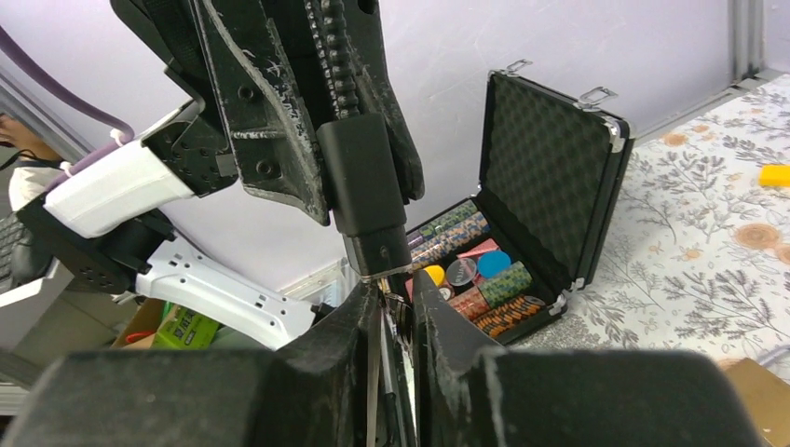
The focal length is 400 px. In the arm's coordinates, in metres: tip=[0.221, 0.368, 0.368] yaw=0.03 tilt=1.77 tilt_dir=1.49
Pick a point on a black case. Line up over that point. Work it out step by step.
Black case: at (558, 144)
Going straight down, the gripper lands at: (396, 277)
Error right in the image ≈ 0.121 m
Error up in the image ≈ 0.342 m
Image right, in the arm's axes = (cos(yaw), sin(yaw)) = (cos(0.03), sin(0.03)) = (1.000, 0.030)
Image up, in the arm's axes = (-sin(yaw), cos(yaw)) = (-0.030, 1.000)
Move = error right * image right + error up * image up = 0.121 * (1.000, 0.030) + 0.342 * (-0.030, 1.000) = (0.111, 0.346) m
New position = tip + move = (0.221, 0.368) + (0.111, 0.346) = (0.332, 0.714) m
Distance to move = sqrt(0.111^2 + 0.346^2) = 0.363 m
Lined up already (within 0.02 m)? 0.363 >= 0.02, so no
